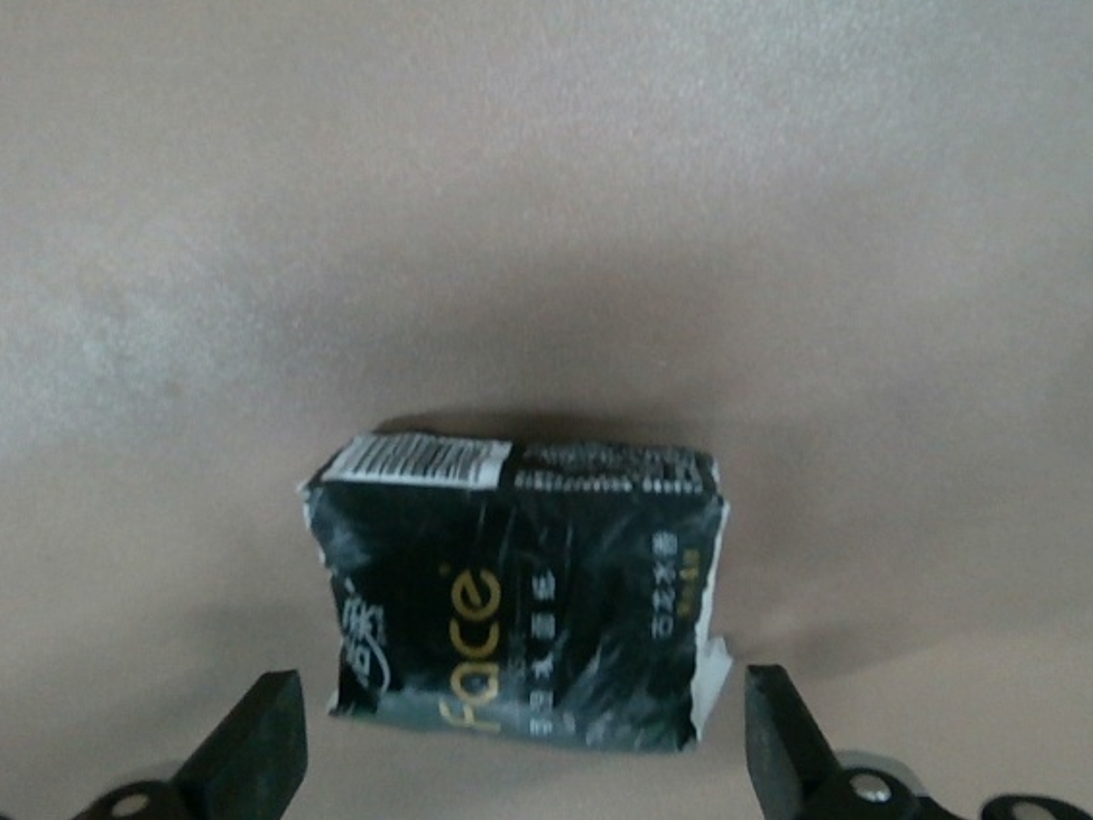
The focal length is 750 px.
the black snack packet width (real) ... 66 millimeters
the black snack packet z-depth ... 127 millimeters
